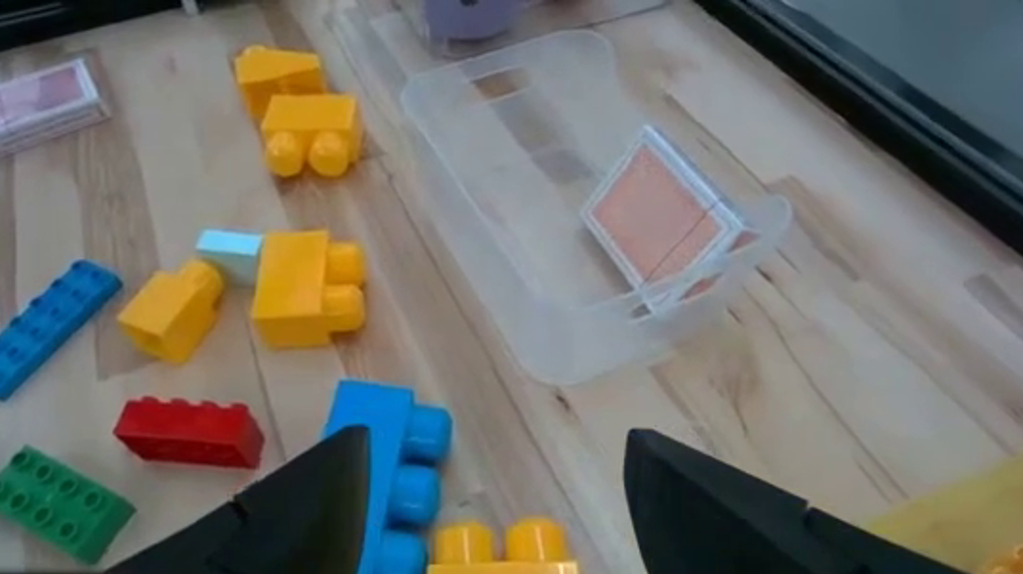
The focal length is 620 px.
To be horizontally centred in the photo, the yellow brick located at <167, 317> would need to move right.
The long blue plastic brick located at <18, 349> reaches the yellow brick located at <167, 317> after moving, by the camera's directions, 0.092 meters right, 0.018 meters up and 0.013 meters back.
